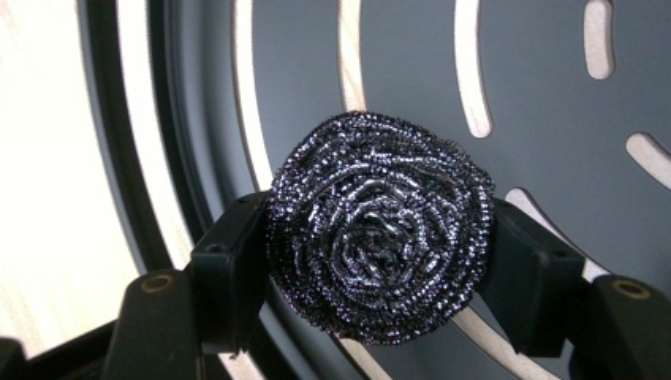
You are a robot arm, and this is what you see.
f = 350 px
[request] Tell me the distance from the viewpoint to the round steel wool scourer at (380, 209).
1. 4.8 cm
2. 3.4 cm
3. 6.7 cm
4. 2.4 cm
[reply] 3.
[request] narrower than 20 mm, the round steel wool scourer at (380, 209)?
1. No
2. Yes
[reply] 1.
